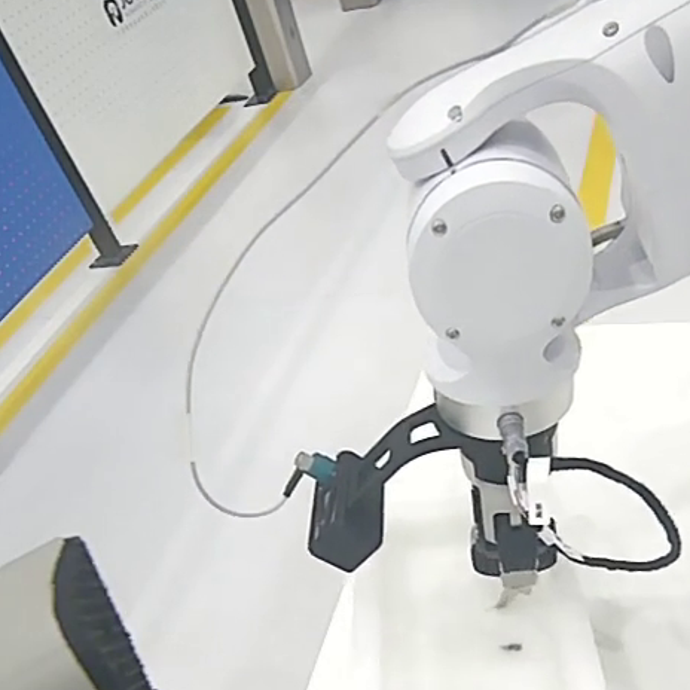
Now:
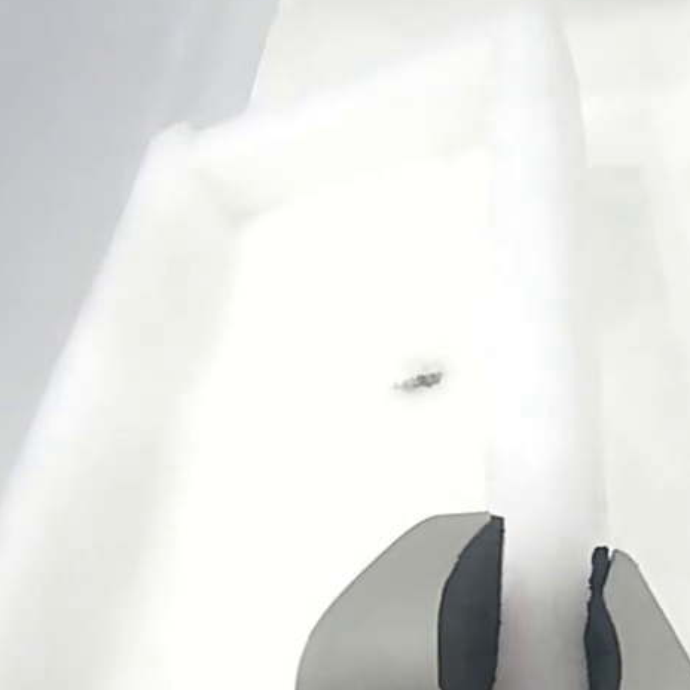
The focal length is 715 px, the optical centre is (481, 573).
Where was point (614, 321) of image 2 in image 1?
out of view
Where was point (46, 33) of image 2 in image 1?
[120, 426]
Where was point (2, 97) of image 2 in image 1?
[72, 469]
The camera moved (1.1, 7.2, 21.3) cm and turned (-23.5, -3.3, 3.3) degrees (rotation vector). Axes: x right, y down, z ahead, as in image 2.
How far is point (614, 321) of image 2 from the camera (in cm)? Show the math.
Same point in image 1: out of view, so can't triangulate
Depth by eye ≈ 25.0 cm
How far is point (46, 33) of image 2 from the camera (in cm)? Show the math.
Same point in image 1: (120, 426)
Lens distortion: too large to triangulate
Depth by eye ≈ 144.2 cm
